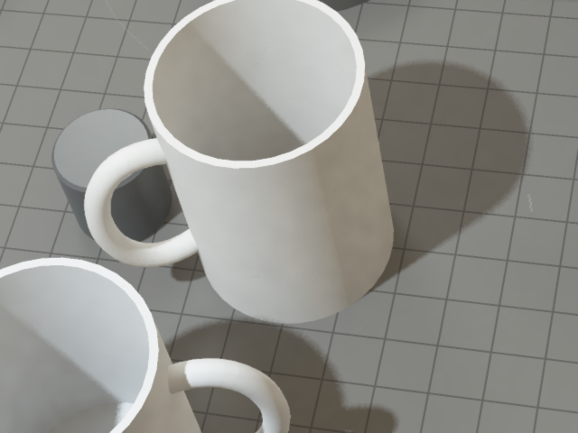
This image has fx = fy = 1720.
the surface at (537, 224) distance to camera - 71.2 centimetres
depth at the surface at (71, 77) - 79.1 centimetres
Euclidean the surface at (93, 330)–the surface at (41, 419) - 5.9 centimetres
the cylinder at (93, 146) z distance from camera - 71.3 centimetres
distance between the surface at (548, 13) and the mug at (269, 211) - 20.5 centimetres
